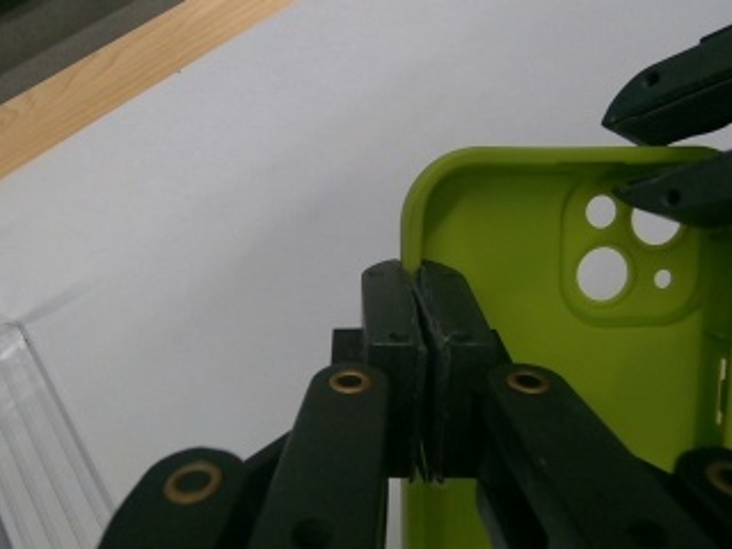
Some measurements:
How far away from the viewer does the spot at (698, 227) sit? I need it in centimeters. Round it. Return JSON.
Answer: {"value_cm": 9}
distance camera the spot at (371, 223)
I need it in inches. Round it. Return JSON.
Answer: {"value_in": 11}
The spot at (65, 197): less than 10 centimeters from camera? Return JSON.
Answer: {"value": false}
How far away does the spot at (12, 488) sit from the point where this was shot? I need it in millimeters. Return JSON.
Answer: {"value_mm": 218}
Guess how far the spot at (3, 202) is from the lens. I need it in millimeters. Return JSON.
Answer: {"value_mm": 294}
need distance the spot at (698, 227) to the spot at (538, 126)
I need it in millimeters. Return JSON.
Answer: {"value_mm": 213}
